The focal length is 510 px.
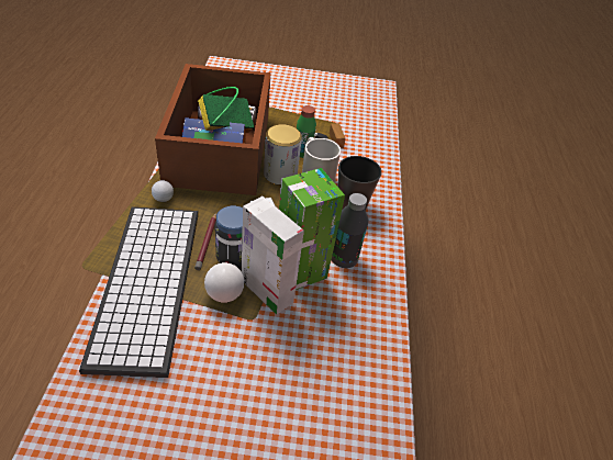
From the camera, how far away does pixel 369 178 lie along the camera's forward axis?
105.3 centimetres

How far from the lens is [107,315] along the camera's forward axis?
0.807 m

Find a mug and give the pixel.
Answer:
[323,152]

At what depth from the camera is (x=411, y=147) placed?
8.142 feet

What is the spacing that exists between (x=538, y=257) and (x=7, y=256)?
198.9cm

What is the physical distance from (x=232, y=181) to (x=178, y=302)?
306 millimetres

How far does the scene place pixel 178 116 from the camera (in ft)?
3.627

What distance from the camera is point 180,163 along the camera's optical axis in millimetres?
1017

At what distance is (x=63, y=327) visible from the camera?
1.586 metres

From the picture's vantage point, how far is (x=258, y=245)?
31.46 inches

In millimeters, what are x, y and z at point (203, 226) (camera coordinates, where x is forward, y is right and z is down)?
(992, -201, -7)

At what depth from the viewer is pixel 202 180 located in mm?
1048

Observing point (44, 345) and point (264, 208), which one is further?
point (44, 345)

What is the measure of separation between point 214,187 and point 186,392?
45.4 cm

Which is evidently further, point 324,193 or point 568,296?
point 568,296

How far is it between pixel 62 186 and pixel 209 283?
4.880 feet

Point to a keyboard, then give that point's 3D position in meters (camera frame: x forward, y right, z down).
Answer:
(143, 295), at (0.845, -0.274, 0.110)

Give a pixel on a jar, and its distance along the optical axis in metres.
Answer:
(229,235), 0.865 metres

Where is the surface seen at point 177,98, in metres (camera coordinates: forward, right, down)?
(1.084, -0.275, -0.280)

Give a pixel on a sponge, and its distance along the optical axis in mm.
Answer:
(229, 116), 1086 mm

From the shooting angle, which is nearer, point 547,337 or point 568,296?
point 547,337
